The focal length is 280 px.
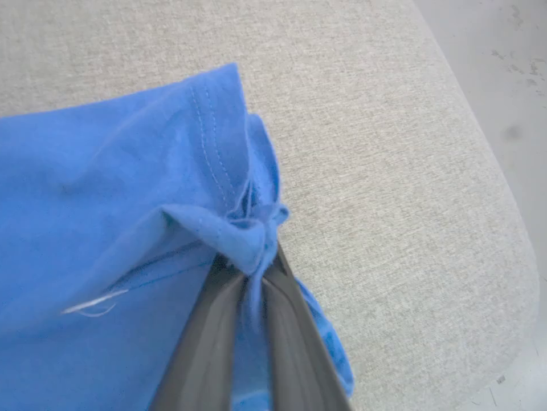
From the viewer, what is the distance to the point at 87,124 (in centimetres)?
12.1

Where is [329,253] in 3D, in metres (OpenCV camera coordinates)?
(0.029, 0.025, 0.151)

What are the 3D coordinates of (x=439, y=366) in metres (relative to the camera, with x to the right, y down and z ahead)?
(0.086, 0.083, 0.154)

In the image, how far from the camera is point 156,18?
5.88 inches

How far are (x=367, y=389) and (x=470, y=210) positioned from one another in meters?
0.119

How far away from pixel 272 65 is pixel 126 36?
81mm

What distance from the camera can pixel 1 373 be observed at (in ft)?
0.302

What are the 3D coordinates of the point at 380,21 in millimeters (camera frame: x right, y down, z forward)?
(74, -127, 202)

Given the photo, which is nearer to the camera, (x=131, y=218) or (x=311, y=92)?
(x=131, y=218)

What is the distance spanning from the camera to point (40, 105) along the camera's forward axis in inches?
4.65

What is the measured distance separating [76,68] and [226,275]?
0.130 metres

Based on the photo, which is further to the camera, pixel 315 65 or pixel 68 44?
pixel 315 65

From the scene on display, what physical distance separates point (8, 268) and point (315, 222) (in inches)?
5.48

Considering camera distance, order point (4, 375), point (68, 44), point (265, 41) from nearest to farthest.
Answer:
point (4, 375) → point (68, 44) → point (265, 41)

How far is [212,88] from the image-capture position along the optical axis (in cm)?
12.8

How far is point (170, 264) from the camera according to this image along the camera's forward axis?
0.115 m

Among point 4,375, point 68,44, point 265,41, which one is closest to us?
point 4,375

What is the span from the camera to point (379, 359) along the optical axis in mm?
146

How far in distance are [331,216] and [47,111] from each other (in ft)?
0.492

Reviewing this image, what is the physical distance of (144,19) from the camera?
0.482 ft

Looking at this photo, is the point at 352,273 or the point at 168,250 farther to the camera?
the point at 352,273

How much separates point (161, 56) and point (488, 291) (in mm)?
225

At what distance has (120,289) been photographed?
4.28 inches
